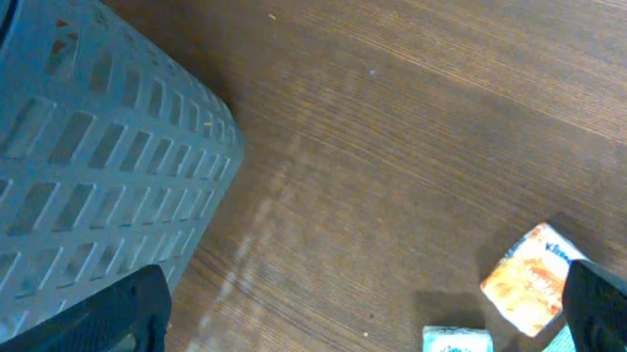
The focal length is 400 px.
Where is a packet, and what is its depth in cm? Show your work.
Pixel: (522, 286)
Endpoints: (504, 315), (568, 242)
Span in the image = √((568 - 504)² + (315 - 242)²) = 97 px
Physical span ≈ 7.7 cm
Distance = focal length · physical span / span in the image = 400 · 7.7 / 97 = 31.8 cm
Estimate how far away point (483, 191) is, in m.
0.36
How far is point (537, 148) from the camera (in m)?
0.36
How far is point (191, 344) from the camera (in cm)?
37.6
